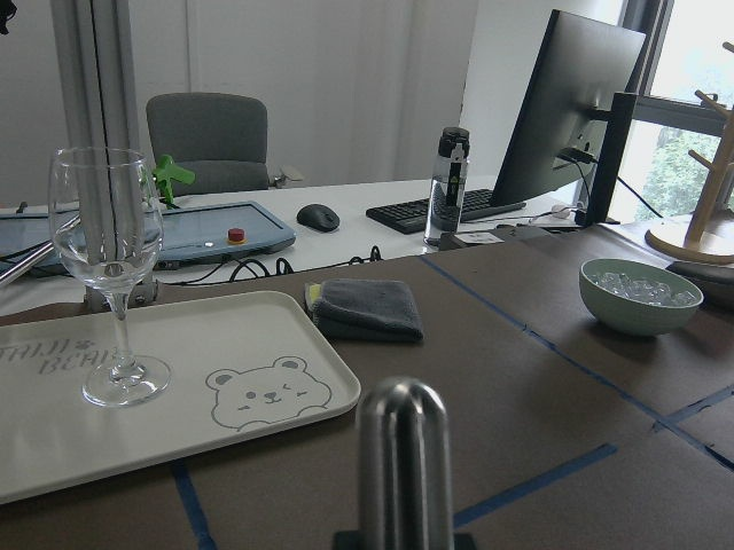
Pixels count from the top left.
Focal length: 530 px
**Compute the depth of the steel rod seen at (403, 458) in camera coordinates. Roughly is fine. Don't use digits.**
Eleven centimetres.

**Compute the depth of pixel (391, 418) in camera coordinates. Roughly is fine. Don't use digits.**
Twelve centimetres.

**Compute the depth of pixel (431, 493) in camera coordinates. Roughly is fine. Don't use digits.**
Eleven centimetres.

